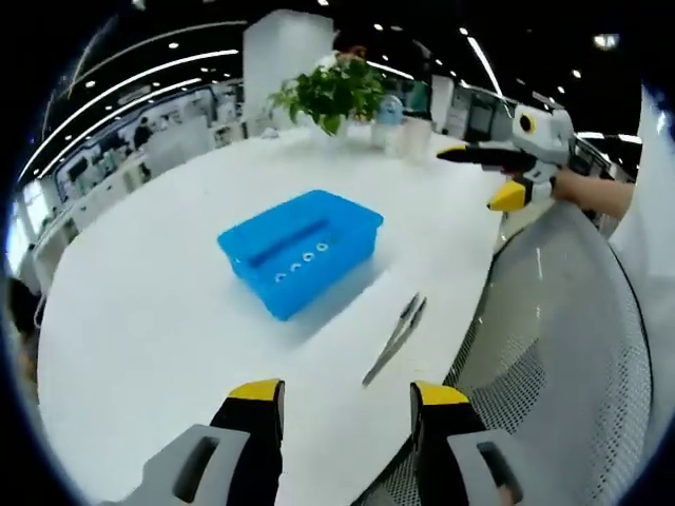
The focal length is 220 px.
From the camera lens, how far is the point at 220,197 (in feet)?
1.358

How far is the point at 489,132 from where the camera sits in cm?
358.6

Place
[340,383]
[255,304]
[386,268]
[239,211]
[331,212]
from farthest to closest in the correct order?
[239,211]
[331,212]
[386,268]
[255,304]
[340,383]

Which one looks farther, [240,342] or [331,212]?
[331,212]

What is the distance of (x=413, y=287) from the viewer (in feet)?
0.841

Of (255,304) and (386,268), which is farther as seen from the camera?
(386,268)

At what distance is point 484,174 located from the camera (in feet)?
2.170

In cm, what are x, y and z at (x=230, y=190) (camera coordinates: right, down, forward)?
(-27.5, -19.5, 43.8)

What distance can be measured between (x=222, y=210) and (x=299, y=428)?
39.6cm

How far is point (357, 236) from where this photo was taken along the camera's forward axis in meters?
0.238

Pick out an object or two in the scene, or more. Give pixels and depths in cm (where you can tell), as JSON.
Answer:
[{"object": "tweezers", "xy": [399, 338], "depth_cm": 20.8}, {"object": "blue container", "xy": [302, 247], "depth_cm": 29.3}, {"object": "white counter", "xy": [158, 316]}, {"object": "potted plant", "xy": [331, 90], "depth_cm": 48.5}]

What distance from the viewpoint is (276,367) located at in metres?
0.181

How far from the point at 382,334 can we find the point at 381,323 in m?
0.014

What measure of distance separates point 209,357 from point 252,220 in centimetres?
16.5

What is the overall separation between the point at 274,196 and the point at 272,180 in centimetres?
9.0

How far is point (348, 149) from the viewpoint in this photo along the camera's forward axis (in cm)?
69.0

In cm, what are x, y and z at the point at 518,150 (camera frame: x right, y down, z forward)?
(23.0, -16.9, 20.1)

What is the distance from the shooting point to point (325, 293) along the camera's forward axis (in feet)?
0.802
